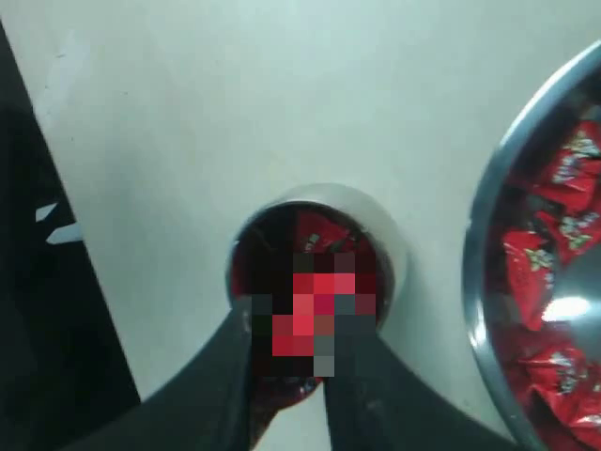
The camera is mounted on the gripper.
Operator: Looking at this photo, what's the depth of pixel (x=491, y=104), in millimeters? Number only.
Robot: 227
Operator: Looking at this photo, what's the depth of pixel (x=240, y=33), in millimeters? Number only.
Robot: 261
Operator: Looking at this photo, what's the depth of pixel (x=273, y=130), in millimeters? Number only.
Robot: 260
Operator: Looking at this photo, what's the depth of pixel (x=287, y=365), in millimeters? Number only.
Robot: 88
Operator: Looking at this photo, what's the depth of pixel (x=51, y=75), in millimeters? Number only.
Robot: 299
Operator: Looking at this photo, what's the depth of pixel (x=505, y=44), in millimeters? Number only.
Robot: 224
